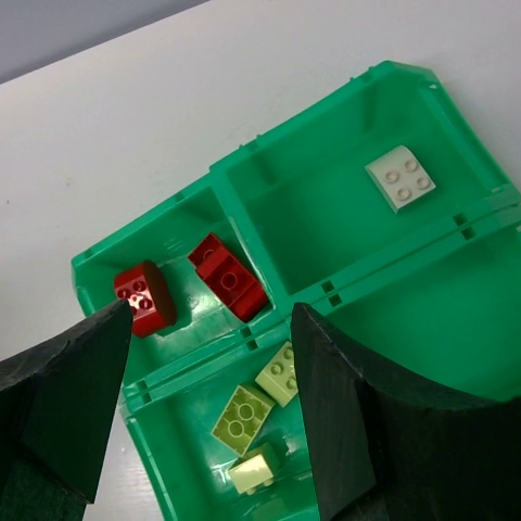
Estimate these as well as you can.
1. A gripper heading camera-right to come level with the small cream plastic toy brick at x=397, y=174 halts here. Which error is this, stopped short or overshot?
Stopped short
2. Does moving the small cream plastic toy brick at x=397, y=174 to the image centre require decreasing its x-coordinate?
Yes
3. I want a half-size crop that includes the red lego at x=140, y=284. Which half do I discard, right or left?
Right
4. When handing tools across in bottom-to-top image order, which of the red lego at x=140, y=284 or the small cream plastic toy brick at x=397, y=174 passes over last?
The small cream plastic toy brick
